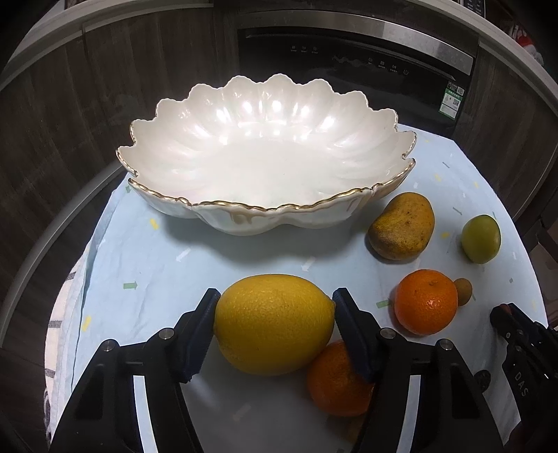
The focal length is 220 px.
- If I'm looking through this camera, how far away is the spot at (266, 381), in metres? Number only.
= 0.106
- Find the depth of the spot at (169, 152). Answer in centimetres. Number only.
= 19.9
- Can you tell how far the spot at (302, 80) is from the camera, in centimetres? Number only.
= 43.2
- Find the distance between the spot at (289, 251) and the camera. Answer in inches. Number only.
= 6.3
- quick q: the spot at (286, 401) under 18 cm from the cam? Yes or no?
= Yes
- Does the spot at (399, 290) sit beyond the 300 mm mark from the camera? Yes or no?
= No
